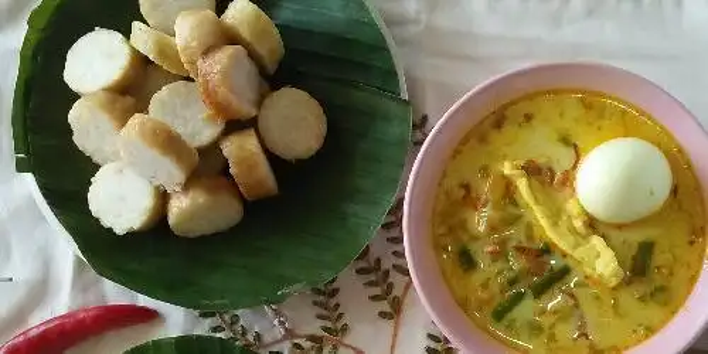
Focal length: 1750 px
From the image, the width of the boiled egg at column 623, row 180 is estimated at 4 centimetres.
